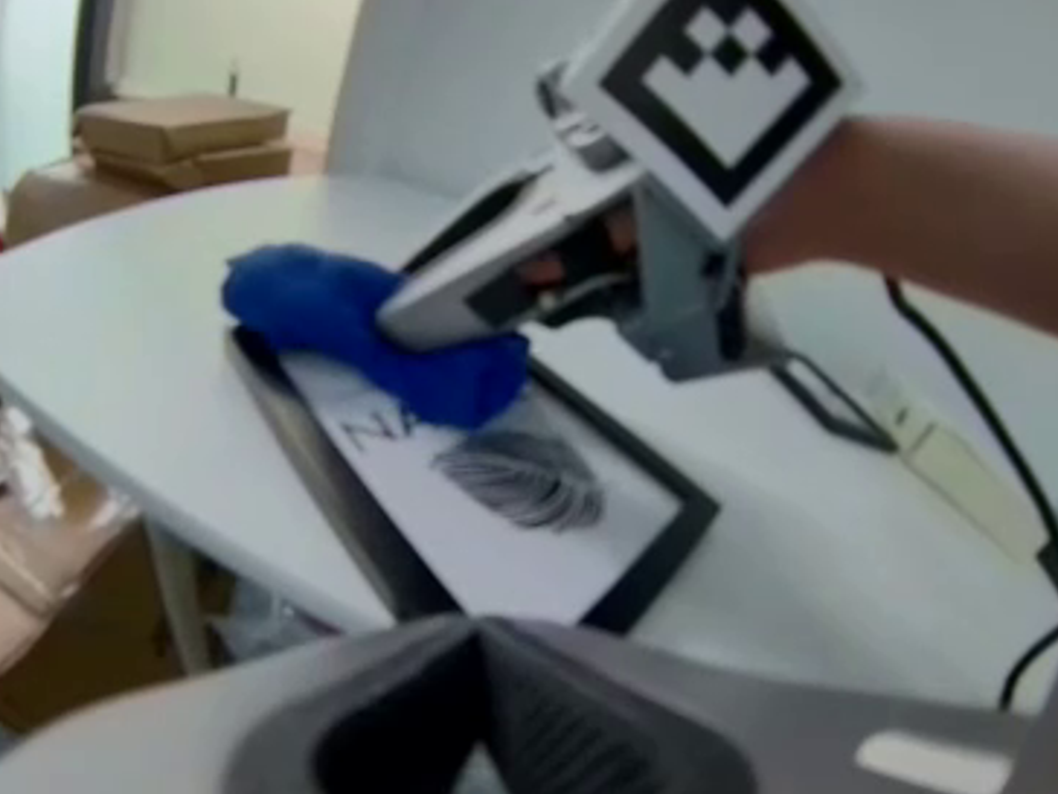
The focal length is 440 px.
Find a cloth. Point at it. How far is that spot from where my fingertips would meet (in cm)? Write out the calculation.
Where the fingertips would meet: at (497, 603), depth: about 11.0 cm
Cloth: at (329, 301), depth: about 18.0 cm
Ahead = object depth - fingertip depth = 18.0 - 11.0 = 7.0 cm
Right of the fingertips: about -6.7 cm
Down from the fingertips: about -9.7 cm
Distance = sqrt(ahead^2 + right^2 + down^2) = sqrt(7.0^2 + (-6.7)^2 + (-9.7)^2) = 13.7 cm
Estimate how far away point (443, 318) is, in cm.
17.1
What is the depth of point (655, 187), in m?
0.109
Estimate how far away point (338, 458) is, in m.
0.160
